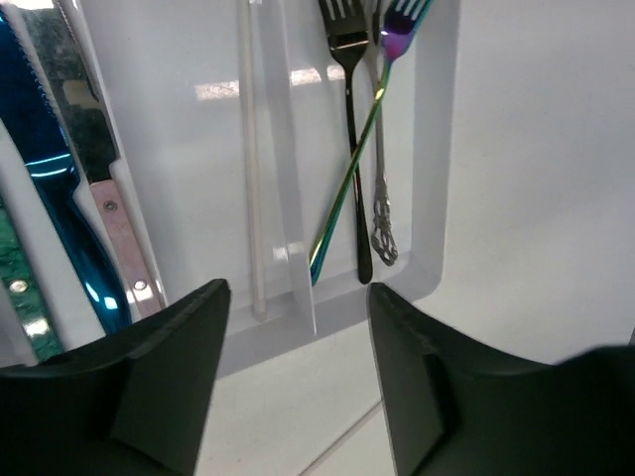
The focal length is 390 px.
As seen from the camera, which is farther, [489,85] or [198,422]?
[489,85]

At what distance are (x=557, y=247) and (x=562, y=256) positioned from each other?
0.019 metres

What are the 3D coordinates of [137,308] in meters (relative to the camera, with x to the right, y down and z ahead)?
(-0.100, 0.037, 0.219)

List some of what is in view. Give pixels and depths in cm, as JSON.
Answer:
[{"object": "pale stick", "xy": [252, 159], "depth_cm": 21.9}, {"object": "blue knife", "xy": [45, 189], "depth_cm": 17.6}, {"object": "silver fork", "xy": [380, 198], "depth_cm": 26.0}, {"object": "iridescent fork", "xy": [369, 121], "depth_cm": 22.9}]

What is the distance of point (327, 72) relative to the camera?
0.216 m

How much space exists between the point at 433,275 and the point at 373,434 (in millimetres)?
191

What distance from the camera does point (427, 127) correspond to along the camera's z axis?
25.1 centimetres

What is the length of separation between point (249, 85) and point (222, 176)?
0.164ft

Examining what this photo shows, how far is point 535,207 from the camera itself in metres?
0.356

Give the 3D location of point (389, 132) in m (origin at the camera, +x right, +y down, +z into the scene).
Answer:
(0.049, -0.073, 0.251)

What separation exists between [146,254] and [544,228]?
357 mm

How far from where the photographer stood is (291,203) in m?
0.236

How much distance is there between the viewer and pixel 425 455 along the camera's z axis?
77 millimetres

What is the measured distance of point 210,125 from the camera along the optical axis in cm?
20.2

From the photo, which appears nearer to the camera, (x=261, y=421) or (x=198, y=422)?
(x=198, y=422)

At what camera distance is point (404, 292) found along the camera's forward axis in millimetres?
286

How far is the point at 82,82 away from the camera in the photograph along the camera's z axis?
6.65 inches

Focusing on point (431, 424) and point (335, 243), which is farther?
point (335, 243)
